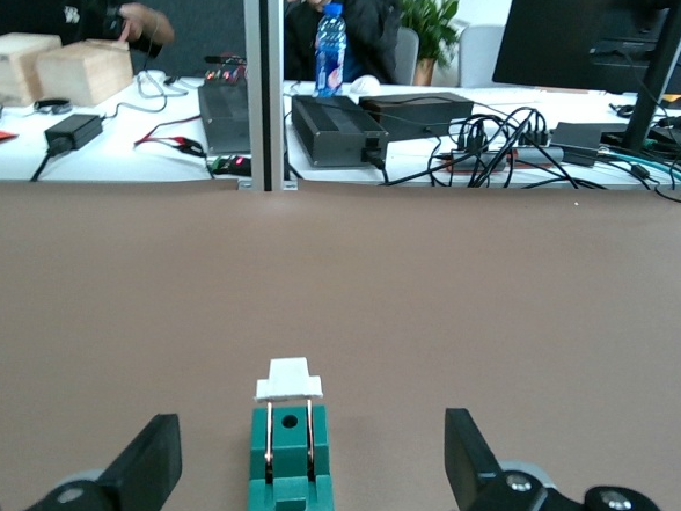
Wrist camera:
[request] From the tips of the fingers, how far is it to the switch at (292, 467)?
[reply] 79 mm
